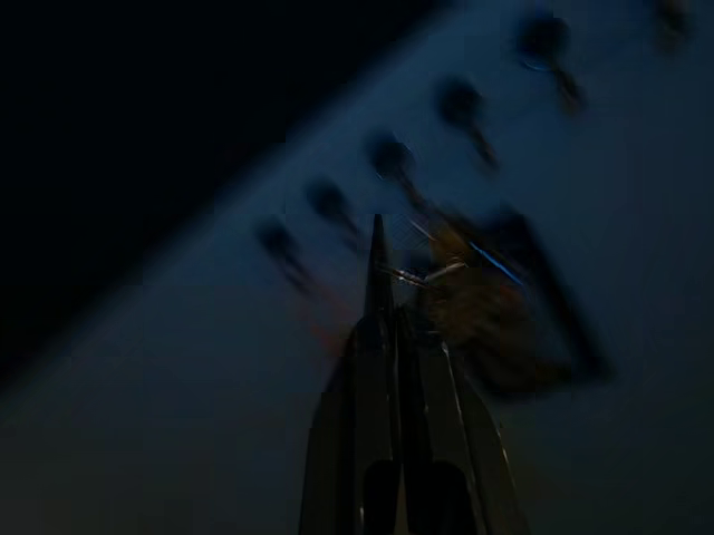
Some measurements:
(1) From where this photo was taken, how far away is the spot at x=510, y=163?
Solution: Estimated at 23.0 centimetres.
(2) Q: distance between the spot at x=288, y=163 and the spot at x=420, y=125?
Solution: Straight line: 7.8 centimetres.
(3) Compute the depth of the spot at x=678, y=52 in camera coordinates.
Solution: 19.7 centimetres from the camera.
